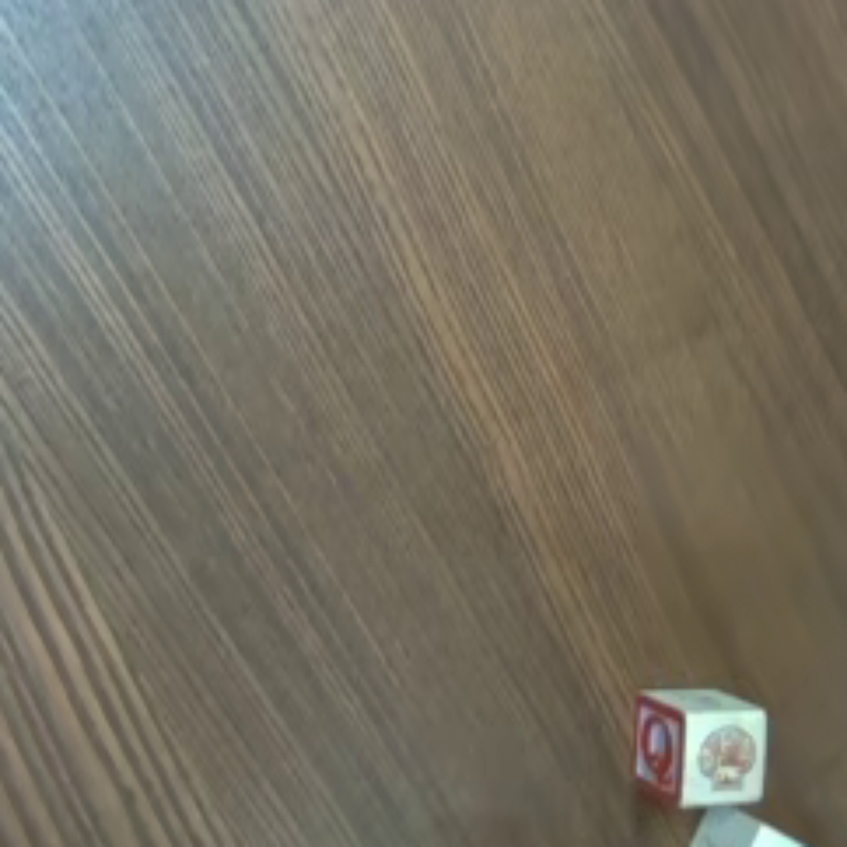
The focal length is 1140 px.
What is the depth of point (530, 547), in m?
0.36
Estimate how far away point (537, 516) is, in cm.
36.5
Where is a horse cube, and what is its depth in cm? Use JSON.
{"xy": [712, 722], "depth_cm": 35.2}
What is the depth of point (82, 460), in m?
0.32
